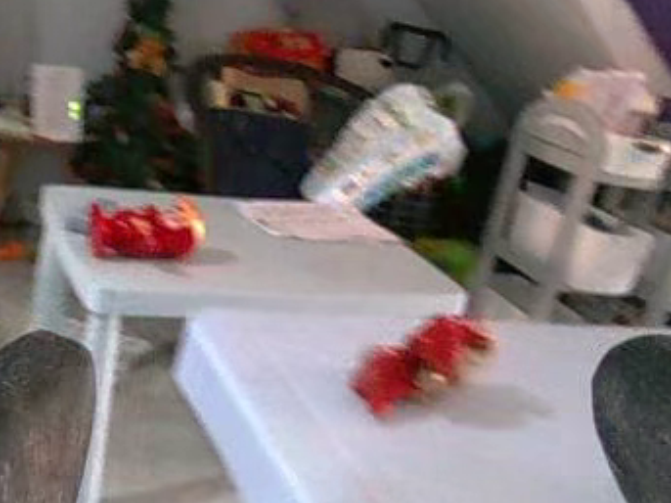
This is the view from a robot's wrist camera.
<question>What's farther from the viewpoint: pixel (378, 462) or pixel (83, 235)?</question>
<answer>Pixel (83, 235)</answer>
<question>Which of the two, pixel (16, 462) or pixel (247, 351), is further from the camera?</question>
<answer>Pixel (247, 351)</answer>
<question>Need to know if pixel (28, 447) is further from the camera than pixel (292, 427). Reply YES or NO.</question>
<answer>NO</answer>
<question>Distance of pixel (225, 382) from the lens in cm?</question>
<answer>Approximately 41.3 cm</answer>
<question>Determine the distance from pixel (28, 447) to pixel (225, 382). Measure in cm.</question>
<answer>Approximately 34.4 cm</answer>
